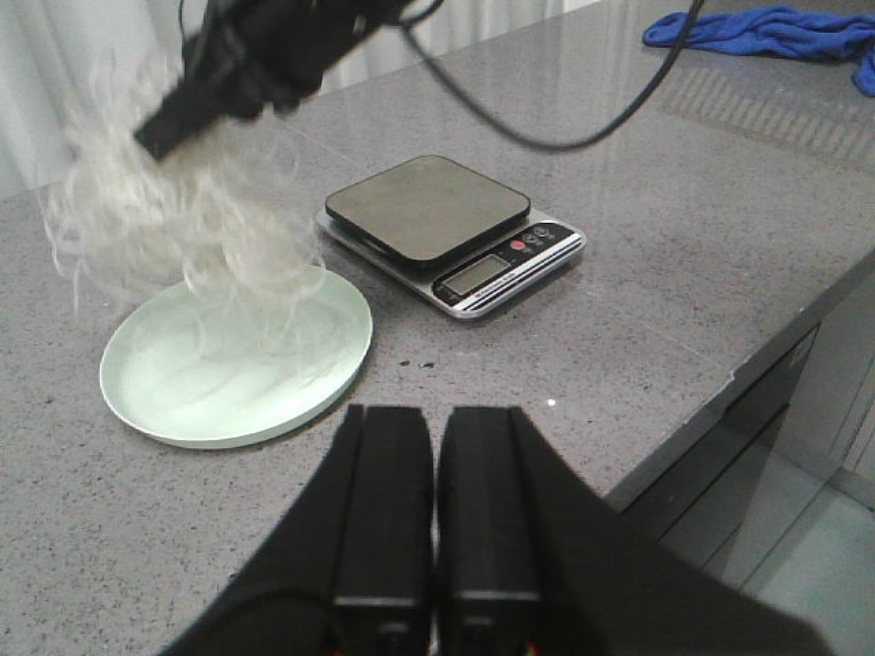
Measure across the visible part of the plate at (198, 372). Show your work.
True span ≈ 17.5 cm
Opposite edges: (101, 378), (368, 345)
Span in the image = sqrt((368 - 101)^2 + (378 - 345)^2) = 269 px
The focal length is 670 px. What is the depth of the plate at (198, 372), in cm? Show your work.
Distance from the camera = focal length * true span / span in the image = 670 * 17.5 / 269 = 43.6 cm
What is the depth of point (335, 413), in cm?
43.2
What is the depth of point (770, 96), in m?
0.81
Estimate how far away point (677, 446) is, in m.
0.42
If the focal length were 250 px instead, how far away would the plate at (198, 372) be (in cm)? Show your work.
Distance from the camera = focal length * true span / span in the image = 250 * 17.5 / 269 = 16.3 cm
